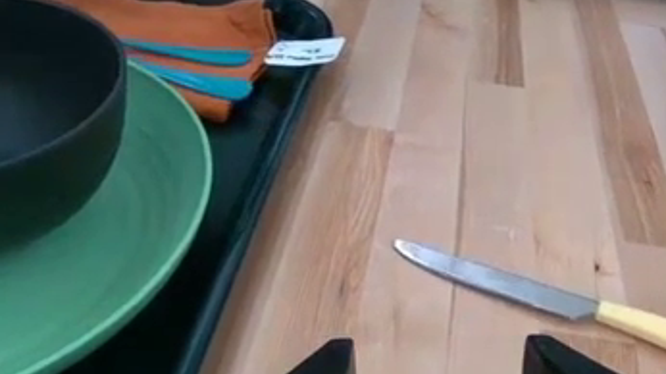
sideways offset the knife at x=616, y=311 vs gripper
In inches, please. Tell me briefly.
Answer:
Around 4.0 inches right.
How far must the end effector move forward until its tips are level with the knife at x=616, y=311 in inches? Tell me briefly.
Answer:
7.2 inches ahead.
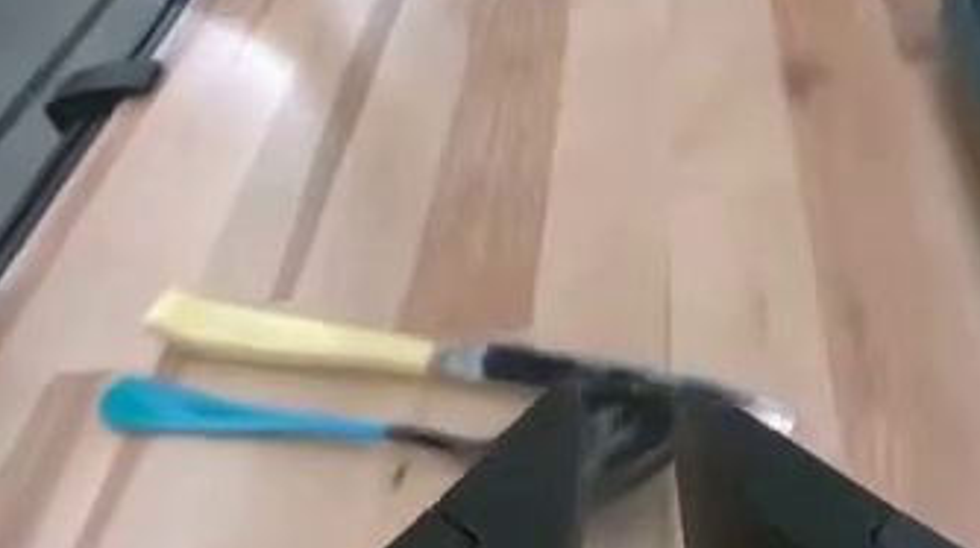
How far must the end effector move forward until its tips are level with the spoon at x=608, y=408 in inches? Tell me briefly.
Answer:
4.6 inches ahead.
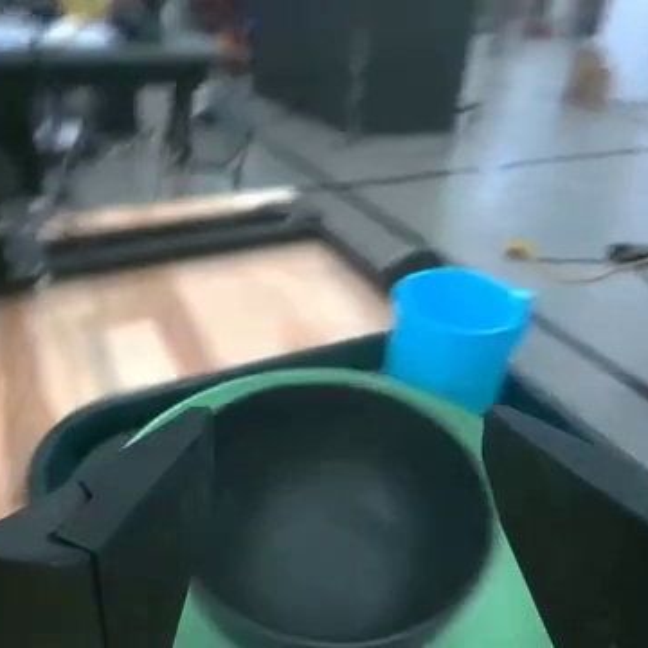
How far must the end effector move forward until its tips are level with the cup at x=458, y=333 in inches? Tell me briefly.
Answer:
9.9 inches ahead.
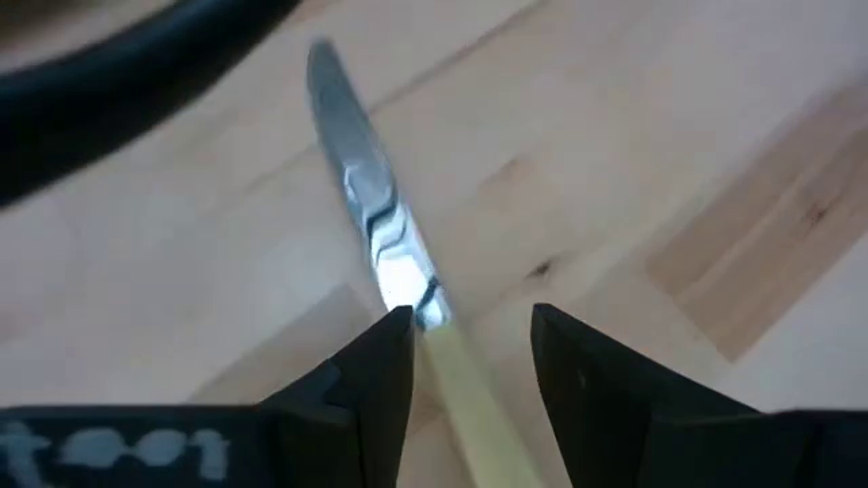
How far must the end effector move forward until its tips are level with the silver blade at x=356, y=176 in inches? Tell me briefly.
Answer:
1.8 inches ahead.
